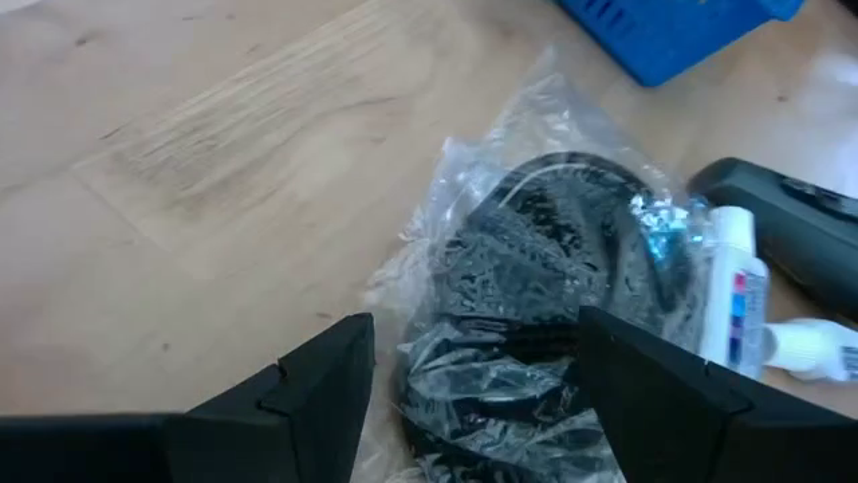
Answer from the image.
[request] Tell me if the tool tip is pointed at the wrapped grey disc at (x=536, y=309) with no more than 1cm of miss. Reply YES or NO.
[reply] NO
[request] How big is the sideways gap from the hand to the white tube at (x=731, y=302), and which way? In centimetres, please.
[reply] Approximately 9.7cm right.
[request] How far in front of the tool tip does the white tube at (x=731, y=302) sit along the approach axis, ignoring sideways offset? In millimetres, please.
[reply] The white tube at (x=731, y=302) is 42mm ahead.
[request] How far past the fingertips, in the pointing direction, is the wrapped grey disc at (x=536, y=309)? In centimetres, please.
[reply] 1.9cm along the approach axis.
